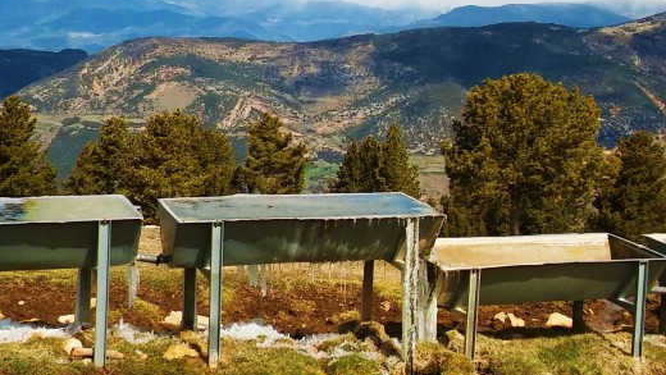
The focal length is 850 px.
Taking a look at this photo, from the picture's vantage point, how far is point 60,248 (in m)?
16.6

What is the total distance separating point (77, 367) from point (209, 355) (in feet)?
8.42

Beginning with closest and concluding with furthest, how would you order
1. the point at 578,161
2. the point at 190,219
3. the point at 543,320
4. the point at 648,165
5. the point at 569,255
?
the point at 190,219 → the point at 569,255 → the point at 543,320 → the point at 578,161 → the point at 648,165

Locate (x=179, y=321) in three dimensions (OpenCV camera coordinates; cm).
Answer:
(-402, 350, 2241)

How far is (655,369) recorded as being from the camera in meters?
19.0

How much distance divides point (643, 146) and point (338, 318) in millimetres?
31388

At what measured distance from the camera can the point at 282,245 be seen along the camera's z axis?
17503 mm

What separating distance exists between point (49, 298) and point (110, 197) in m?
7.39

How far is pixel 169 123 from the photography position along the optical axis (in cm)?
5127

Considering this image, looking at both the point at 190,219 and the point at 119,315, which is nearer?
the point at 190,219

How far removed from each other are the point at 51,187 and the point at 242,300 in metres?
35.4

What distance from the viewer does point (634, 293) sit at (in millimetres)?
19537

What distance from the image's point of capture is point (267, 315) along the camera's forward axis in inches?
971

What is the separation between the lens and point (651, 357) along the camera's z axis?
19.3 meters

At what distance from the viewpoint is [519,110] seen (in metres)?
37.8

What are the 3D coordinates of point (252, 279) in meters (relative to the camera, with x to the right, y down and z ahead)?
(-2.45, 2.80, 26.07)

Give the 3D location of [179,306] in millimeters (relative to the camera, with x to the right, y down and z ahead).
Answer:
(-4442, 3432, 24761)

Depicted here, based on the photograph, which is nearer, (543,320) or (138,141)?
(543,320)

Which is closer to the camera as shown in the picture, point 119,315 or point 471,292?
point 471,292

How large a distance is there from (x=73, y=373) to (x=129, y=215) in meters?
3.19

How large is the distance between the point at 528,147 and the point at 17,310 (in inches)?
917

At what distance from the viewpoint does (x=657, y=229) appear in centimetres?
4934

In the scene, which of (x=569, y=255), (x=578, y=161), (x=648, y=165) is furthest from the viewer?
(x=648, y=165)
